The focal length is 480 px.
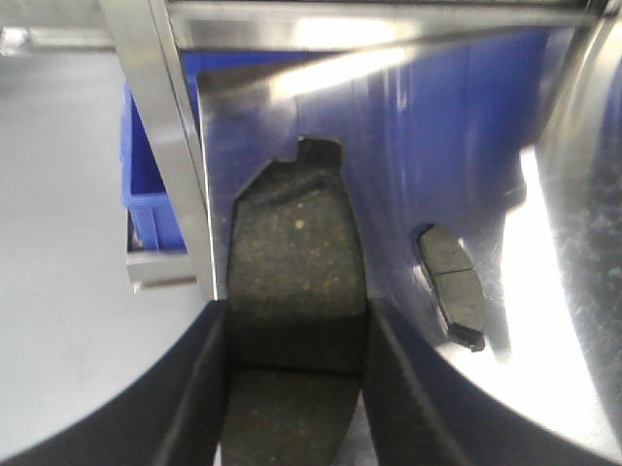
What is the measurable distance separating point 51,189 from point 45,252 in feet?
0.864

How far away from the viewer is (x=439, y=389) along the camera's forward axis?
0.079 meters

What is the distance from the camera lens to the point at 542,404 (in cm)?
32.8

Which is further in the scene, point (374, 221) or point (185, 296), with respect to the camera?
point (185, 296)

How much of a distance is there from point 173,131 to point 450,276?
1.316ft

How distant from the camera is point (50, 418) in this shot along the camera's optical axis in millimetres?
1137

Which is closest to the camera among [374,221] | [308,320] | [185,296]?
[308,320]

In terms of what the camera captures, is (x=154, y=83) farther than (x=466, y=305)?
Yes

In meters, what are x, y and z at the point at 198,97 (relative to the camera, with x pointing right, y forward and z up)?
(-0.115, 0.549, 0.132)

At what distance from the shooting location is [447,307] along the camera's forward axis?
0.365 m

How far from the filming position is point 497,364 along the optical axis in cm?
34.5

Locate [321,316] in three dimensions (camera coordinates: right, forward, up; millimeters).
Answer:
(5, 114, -25)

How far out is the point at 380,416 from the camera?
10.0 centimetres

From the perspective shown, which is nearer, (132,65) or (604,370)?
(604,370)

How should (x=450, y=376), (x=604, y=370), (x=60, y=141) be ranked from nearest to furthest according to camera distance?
(x=450, y=376)
(x=604, y=370)
(x=60, y=141)

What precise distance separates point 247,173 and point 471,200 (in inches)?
8.41

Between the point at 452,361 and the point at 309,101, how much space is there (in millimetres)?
319

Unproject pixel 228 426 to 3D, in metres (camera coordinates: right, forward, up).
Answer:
(-0.017, 0.116, -0.052)

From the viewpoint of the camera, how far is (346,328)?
11.4 cm

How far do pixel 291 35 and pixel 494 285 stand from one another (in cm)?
37.1

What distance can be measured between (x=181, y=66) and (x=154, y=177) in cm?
42.8

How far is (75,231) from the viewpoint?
4.925 ft

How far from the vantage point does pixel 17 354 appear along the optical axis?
124.4cm
